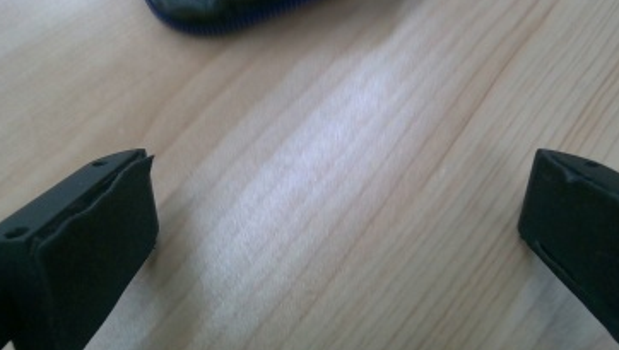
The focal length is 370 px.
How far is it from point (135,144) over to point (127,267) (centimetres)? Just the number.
4.5
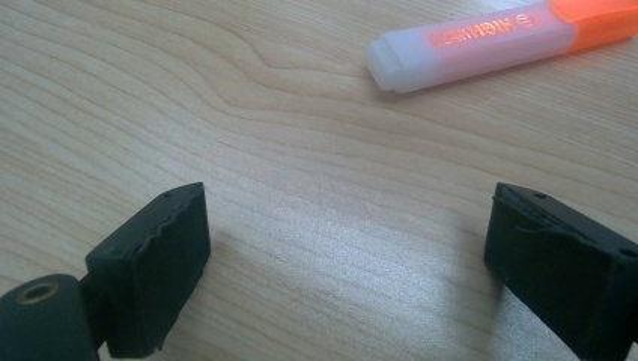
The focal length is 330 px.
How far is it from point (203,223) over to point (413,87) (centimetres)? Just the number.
8.9
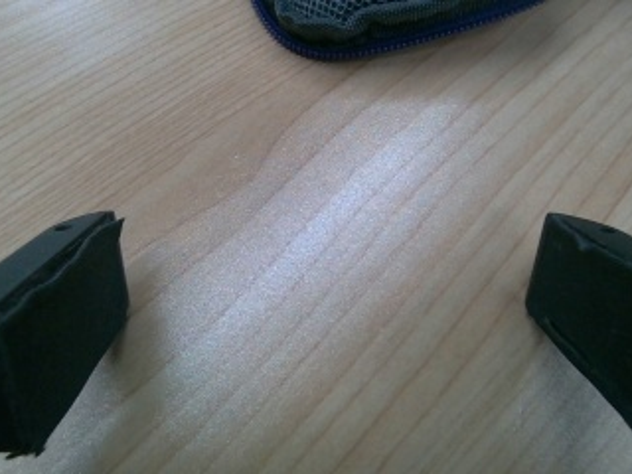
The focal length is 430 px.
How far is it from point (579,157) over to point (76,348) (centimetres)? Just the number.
12.7
